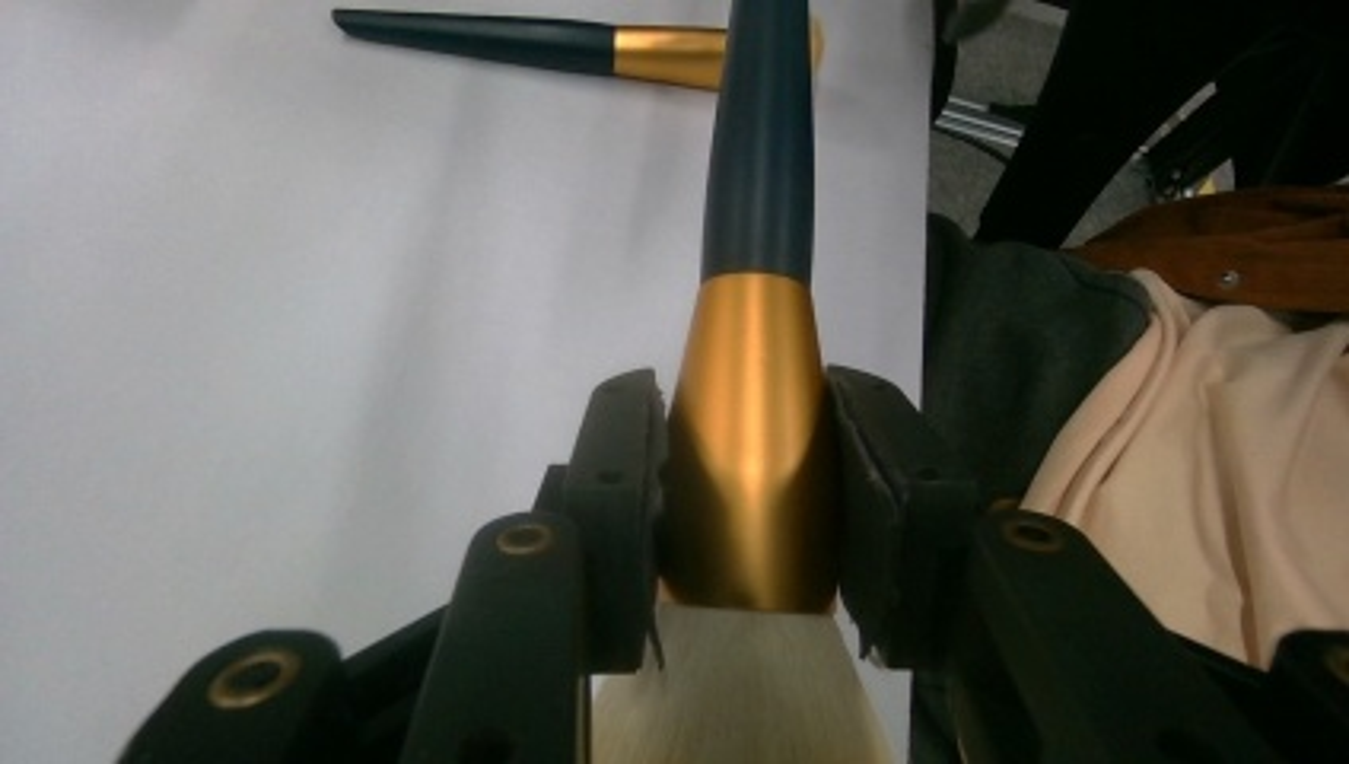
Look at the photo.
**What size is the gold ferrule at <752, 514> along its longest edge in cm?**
About 3.8 cm

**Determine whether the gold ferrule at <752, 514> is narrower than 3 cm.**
Yes

